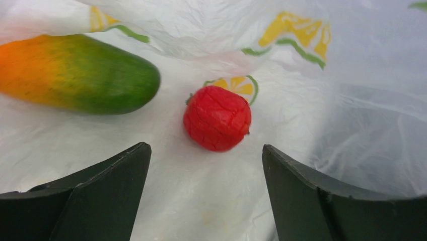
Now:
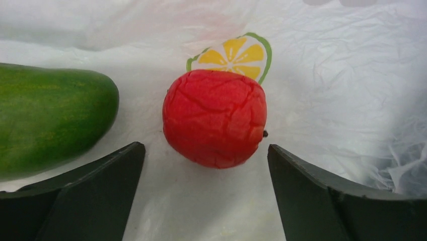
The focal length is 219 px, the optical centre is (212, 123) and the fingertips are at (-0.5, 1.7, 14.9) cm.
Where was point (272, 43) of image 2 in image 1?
[260, 86]
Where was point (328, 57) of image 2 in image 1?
[290, 104]
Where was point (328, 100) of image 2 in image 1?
[284, 130]
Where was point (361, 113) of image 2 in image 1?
[302, 142]
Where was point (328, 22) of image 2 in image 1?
[293, 82]
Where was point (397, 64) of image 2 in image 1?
[325, 116]
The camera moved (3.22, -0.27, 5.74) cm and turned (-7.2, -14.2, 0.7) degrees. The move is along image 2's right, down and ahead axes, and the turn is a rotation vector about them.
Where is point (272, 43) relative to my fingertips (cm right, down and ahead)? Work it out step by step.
In image 1: (260, 86)
Lens distortion: too large to triangulate
Depth by eye ≈ 20.8 cm
Right of the camera = (x - centre x) · depth / focal length = (272 - 212) · 20.8 / 219 = 5.7 cm
Down from the camera = (y - centre y) · depth / focal length = (43 - 123) · 20.8 / 219 = -7.6 cm
Offset = (right, down, depth) - fingertips = (5.7, -7.6, 20.8) - (-0.5, 1.7, 14.9) = (6.2, -9.3, 5.9) cm
Is that point where the fingertips would close? no
